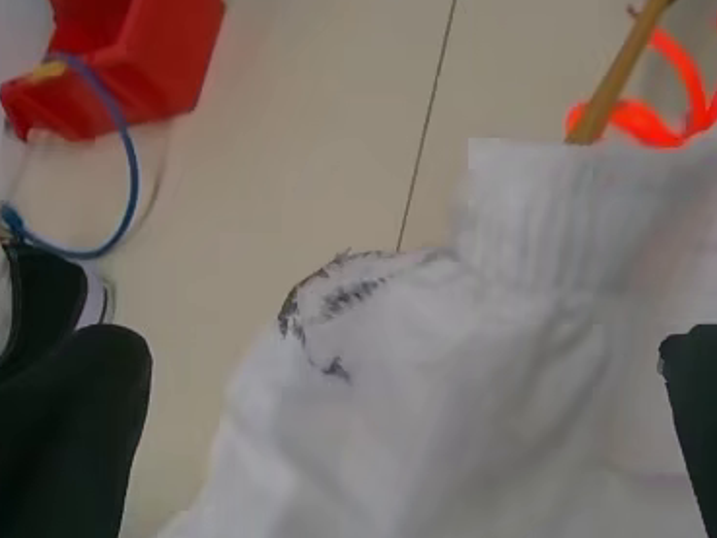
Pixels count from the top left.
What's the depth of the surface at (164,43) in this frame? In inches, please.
20.4
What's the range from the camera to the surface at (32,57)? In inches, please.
25.8
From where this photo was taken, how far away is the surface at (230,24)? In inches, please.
22.7
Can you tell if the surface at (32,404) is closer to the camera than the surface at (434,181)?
Yes.
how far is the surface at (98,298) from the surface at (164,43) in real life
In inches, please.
7.0
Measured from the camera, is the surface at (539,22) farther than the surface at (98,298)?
No.
